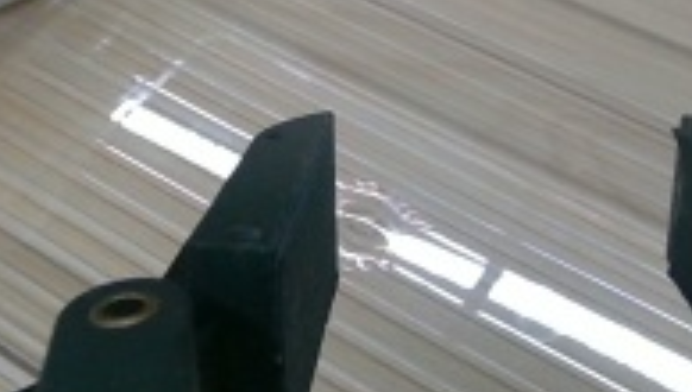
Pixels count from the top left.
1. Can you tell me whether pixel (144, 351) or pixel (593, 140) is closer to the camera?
pixel (144, 351)
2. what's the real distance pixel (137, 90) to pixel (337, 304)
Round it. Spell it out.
nine centimetres
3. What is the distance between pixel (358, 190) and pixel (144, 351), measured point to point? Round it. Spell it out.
fifteen centimetres
